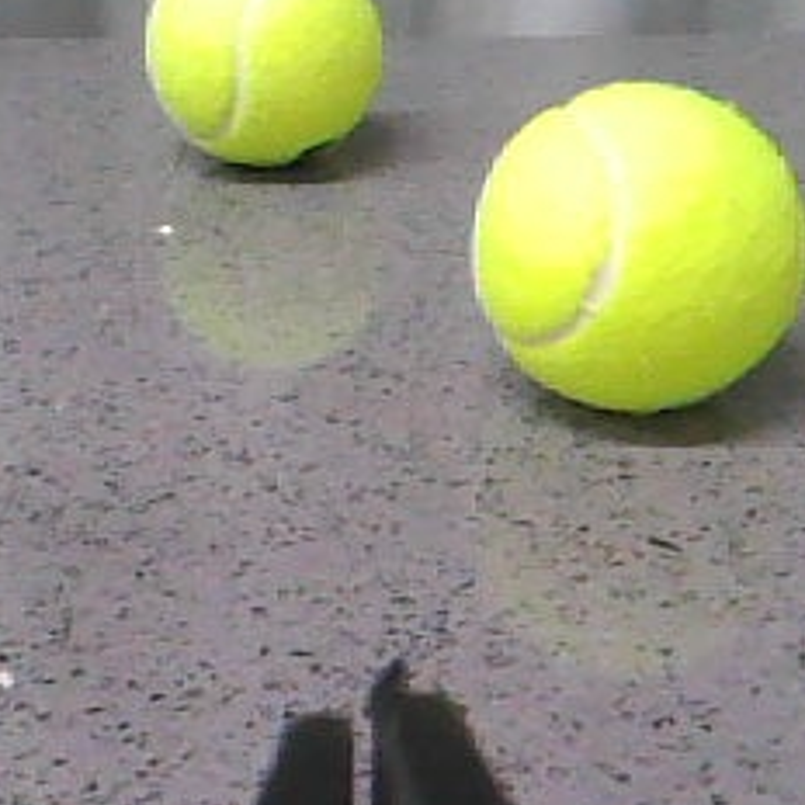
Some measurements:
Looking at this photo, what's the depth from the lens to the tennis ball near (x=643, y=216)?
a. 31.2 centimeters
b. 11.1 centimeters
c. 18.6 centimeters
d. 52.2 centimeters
a. 31.2 centimeters
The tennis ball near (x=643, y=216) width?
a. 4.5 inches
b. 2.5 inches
b. 2.5 inches
